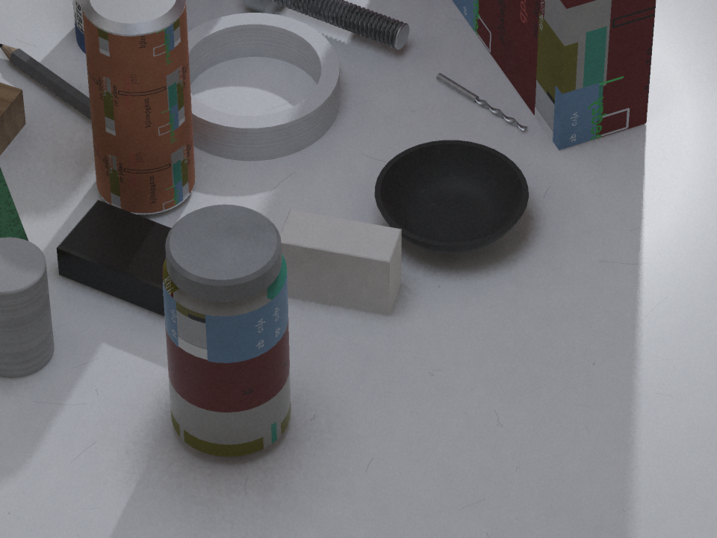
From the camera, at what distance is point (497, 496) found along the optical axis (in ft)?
5.296

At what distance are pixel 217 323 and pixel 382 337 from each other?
0.154 metres

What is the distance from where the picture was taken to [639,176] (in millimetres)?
1776

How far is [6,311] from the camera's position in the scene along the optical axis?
64.44 inches

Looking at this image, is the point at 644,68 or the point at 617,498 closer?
the point at 617,498

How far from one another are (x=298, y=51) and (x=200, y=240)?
11.51 inches

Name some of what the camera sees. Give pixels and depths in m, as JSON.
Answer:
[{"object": "jar", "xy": [227, 330], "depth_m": 1.562}]

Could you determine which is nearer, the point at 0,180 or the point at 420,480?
the point at 420,480

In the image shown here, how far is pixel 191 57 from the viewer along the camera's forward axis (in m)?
1.819

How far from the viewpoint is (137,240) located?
1710 millimetres

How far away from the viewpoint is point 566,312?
1.703 m

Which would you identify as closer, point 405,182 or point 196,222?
point 196,222

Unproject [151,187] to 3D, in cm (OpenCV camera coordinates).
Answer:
(-10.9, -4.3, 173.7)

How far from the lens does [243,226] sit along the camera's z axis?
156.9 centimetres

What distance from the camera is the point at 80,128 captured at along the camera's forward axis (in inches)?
71.05

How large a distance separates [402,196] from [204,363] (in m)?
0.215

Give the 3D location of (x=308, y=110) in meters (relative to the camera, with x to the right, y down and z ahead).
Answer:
(-0.027, -0.085, 1.778)

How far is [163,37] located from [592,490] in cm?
31.6
